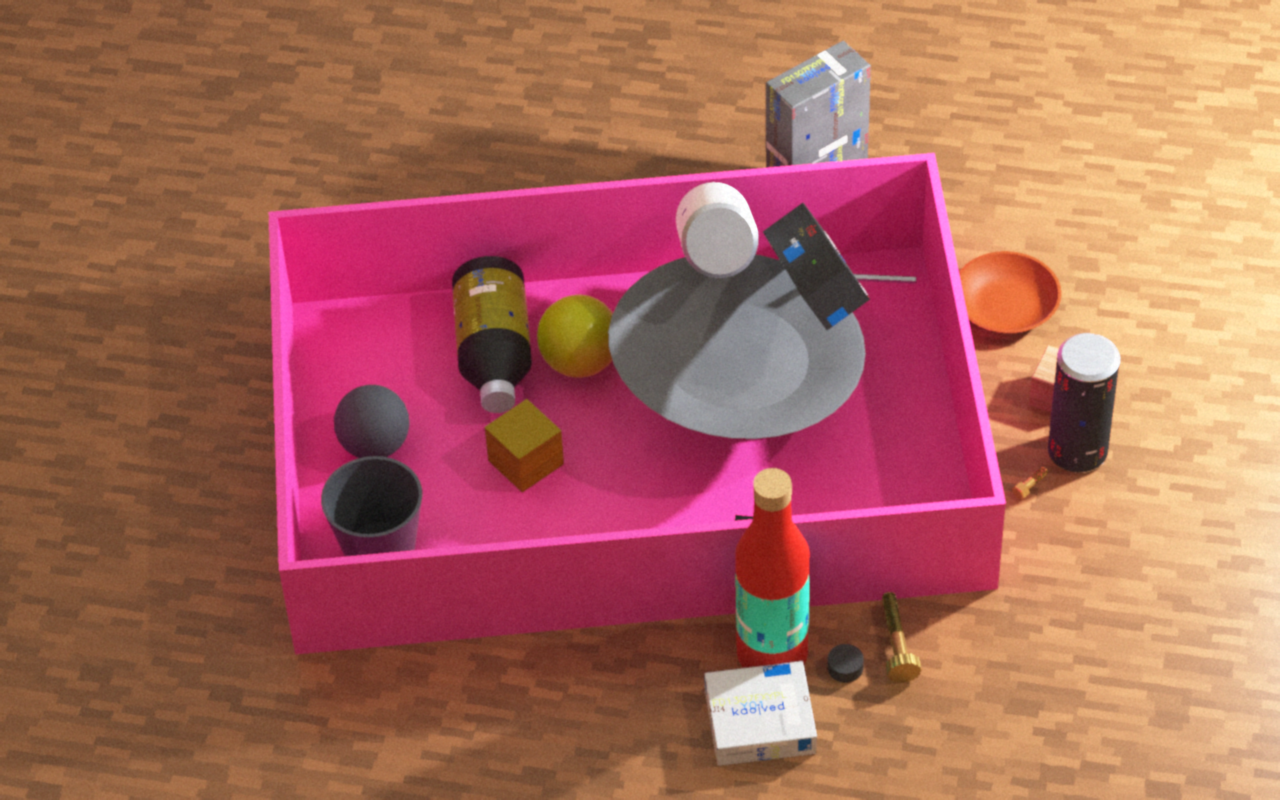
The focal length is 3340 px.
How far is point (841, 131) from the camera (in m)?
3.032
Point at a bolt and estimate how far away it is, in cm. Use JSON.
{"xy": [901, 659], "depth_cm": 276.9}
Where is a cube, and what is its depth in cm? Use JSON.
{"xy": [524, 445], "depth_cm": 289.7}
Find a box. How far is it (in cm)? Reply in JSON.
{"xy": [815, 266], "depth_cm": 283.8}
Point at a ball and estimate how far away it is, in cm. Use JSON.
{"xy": [371, 421], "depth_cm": 290.4}
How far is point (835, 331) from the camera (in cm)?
294.3
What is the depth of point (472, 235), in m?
3.024
